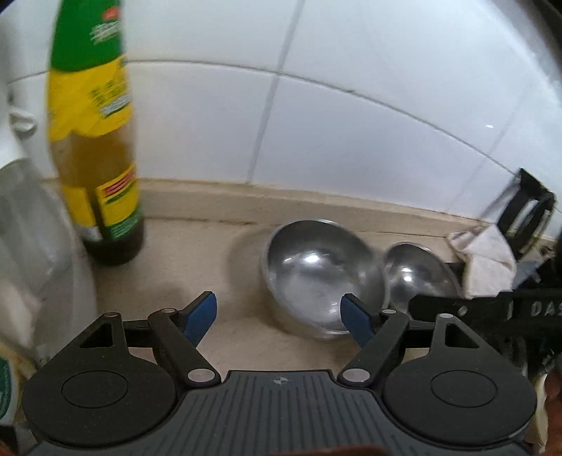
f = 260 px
Prompt: What's the additional depth of the point at (412, 100) compared with the point at (361, 356)?
A: 0.080 meters
B: 0.154 meters
Response: B

Prompt: Does the point at (217, 65) or the point at (275, 18) sit farther from the camera?
A: the point at (275, 18)
B: the point at (217, 65)
Response: B

Prompt: How far is the point at (136, 109) from where the picture was taken?
A: 0.189 meters
B: 0.363 meters
Response: A

Prompt: From the point at (217, 65), how far is the point at (412, 100)?
A: 0.093 meters
B: 0.021 meters
C: 0.044 meters
D: 0.196 meters
Response: D

Prompt: what's the real distance the point at (361, 356) to the point at (275, 18)
A: 0.418 meters
B: 0.064 meters
C: 0.224 meters
D: 0.120 meters
Response: C

Prompt: please estimate depth for the point at (109, 262)
A: 0.128 meters
B: 0.345 meters
C: 0.210 meters
D: 0.078 meters
Response: C

